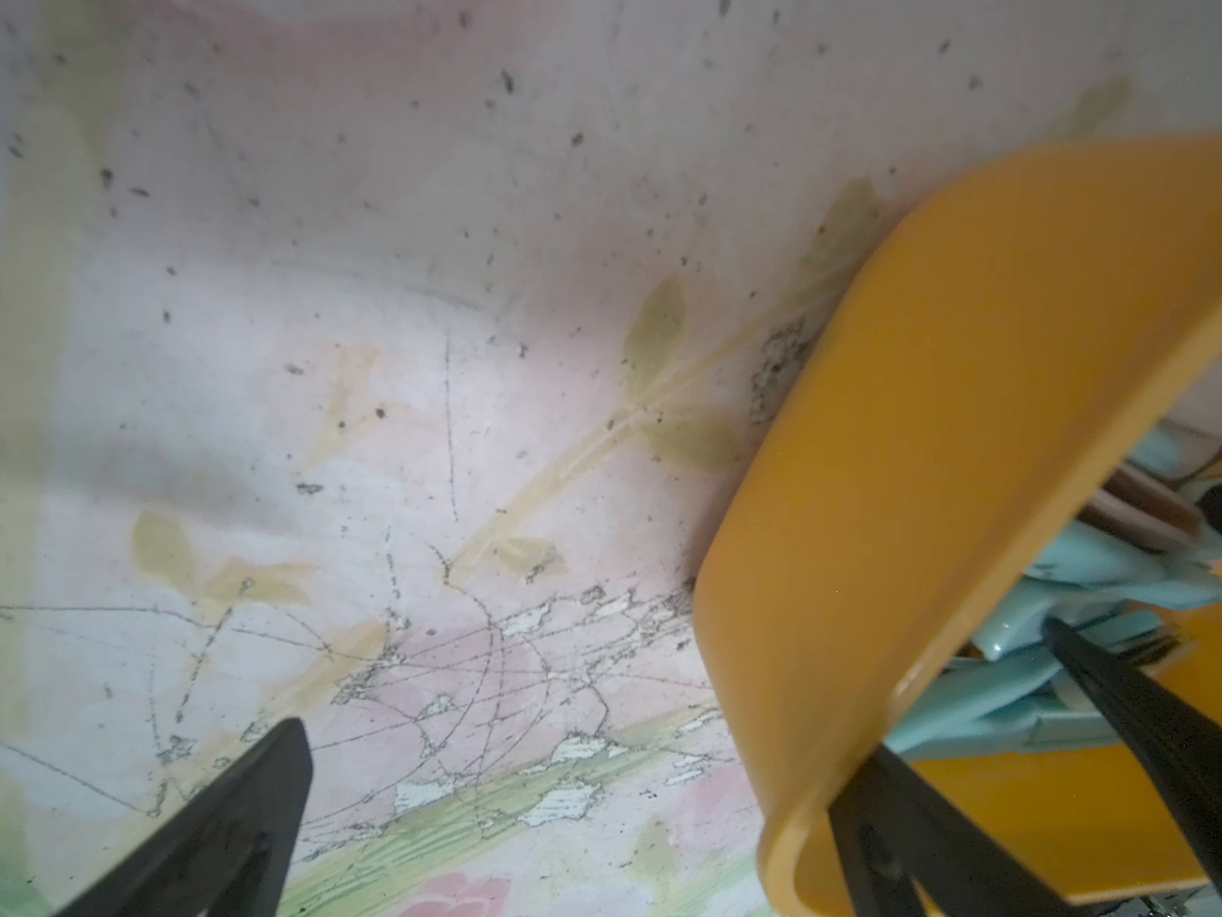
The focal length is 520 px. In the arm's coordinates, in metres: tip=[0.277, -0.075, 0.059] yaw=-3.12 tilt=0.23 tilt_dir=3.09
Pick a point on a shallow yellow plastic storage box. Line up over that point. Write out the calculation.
Shallow yellow plastic storage box: at (1052, 298)
Going straight down, the gripper lands at: (528, 573)
Error right in the picture ≈ 0.064 m
Error up in the picture ≈ 0.074 m
Picture right, in the arm's axes = (cos(yaw), sin(yaw)) = (cos(-3.12), sin(-3.12)) = (-1.000, -0.022)
Picture up, in the arm's axes = (-sin(yaw), cos(yaw)) = (0.022, -1.000)
Move = error right × picture right + error up × picture up = 0.064 × (-1.000, -0.022) + 0.074 × (0.022, -1.000) = (-0.062, -0.075) m
New position = tip + move = (0.277, -0.075) + (-0.062, -0.075) = (0.215, -0.150) m
Distance to move = √((-0.062)² + (-0.075)²) = 0.097 m
Lined up to begin with (within 0.02 m)? 0.097 ≥ 0.02, so no
